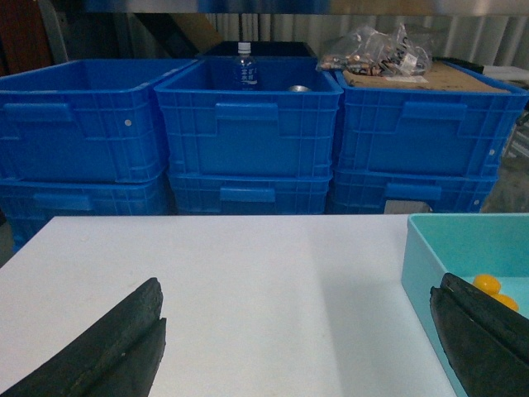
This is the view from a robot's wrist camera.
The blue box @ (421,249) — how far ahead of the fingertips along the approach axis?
22.4 centimetres
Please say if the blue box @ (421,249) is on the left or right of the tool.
right
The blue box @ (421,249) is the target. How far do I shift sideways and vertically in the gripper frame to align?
16.1 centimetres to the right; 16.3 centimetres down
